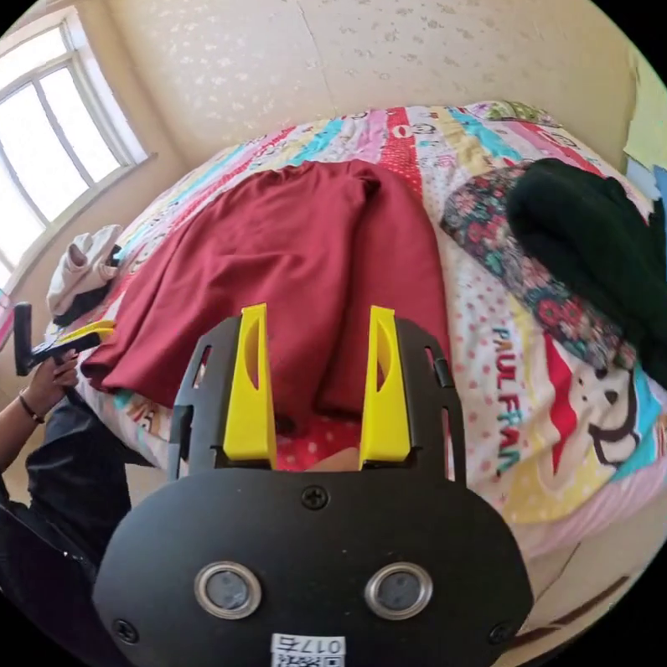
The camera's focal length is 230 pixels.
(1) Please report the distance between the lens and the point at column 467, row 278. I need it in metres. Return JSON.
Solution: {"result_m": 0.269}
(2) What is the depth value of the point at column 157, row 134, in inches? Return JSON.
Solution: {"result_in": 44.8}
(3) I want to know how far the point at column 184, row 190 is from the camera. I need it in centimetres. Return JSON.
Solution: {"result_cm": 94.4}
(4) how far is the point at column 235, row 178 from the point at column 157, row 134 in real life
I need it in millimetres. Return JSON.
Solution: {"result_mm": 1528}
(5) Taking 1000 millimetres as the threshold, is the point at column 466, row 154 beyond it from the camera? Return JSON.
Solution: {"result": false}
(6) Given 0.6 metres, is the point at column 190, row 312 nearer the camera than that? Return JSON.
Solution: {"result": true}
